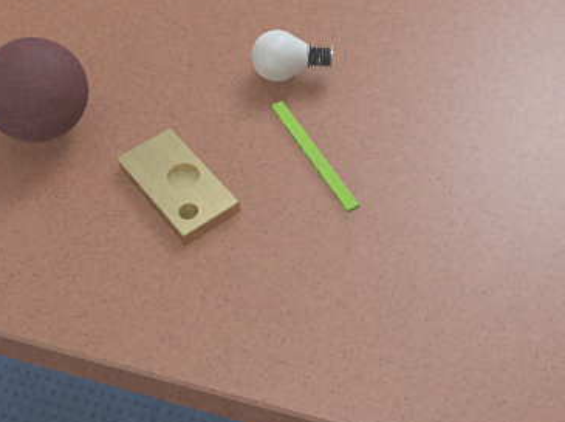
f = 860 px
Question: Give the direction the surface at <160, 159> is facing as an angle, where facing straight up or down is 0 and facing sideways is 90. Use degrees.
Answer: 0

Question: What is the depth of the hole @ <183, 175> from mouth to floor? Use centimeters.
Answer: 0.5

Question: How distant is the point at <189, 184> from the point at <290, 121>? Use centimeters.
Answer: 8.1

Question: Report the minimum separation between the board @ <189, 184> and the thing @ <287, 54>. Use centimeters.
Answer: 7.2

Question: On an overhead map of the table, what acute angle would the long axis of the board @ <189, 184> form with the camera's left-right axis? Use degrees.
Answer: 53

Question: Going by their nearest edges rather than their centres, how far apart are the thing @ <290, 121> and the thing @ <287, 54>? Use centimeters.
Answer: 1.5

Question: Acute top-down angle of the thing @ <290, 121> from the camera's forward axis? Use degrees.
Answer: 25

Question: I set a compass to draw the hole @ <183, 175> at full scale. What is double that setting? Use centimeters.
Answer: 2.0

